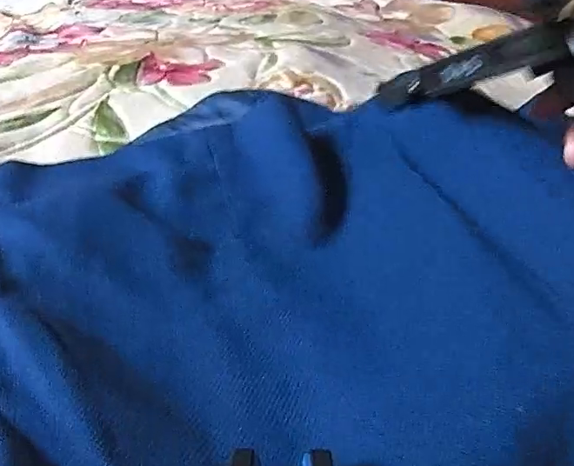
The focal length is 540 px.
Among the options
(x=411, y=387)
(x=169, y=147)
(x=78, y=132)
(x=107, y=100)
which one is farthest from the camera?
(x=107, y=100)

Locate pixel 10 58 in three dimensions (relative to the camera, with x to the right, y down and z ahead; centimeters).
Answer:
(-31.5, -21.7, 54.6)

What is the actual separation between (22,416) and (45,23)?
745mm

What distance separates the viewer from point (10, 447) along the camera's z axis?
4.71 inches

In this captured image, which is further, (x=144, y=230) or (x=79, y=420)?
(x=144, y=230)

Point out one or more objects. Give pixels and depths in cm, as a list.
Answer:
- large dark blue garment (342, 292): 19.5 cm

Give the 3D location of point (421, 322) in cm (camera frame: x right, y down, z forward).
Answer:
(4.6, 3.0, 17.8)

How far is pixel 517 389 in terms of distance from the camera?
148mm

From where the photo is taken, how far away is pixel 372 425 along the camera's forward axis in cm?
14.4

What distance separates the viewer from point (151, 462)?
5.06 inches

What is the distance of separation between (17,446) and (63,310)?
2.39 inches

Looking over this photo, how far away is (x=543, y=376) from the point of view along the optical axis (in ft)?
0.497

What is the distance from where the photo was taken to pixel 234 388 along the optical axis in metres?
0.156

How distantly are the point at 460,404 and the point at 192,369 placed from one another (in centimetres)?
8.3

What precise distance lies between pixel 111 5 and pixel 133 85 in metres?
0.484

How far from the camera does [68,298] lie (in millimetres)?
181

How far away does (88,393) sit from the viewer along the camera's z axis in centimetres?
14.2

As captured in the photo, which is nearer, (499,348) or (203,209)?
(499,348)
